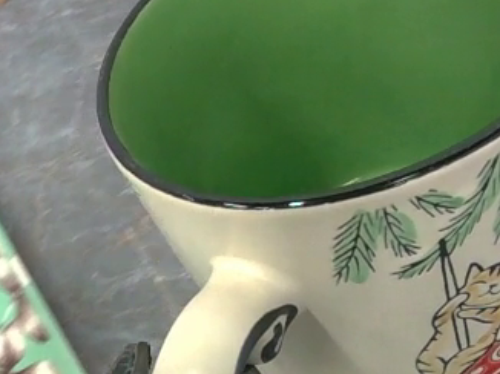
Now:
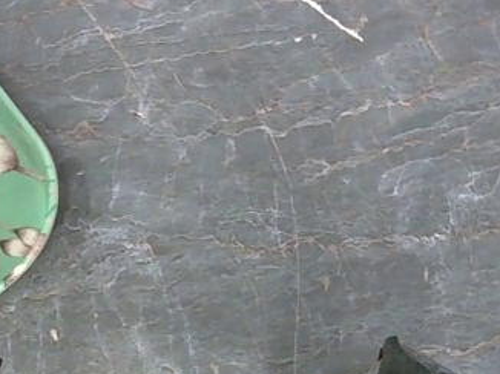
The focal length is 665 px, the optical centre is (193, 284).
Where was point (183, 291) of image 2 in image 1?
out of view
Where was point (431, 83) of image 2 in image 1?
hidden
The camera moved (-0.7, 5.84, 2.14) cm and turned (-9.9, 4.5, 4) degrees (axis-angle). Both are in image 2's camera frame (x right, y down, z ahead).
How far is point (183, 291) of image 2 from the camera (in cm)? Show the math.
Same point in image 1: out of view, so can't triangulate
Depth ≈ 28.3 cm
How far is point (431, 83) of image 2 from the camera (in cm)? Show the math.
Same point in image 1: hidden, so can't triangulate
Depth ≈ 28.0 cm
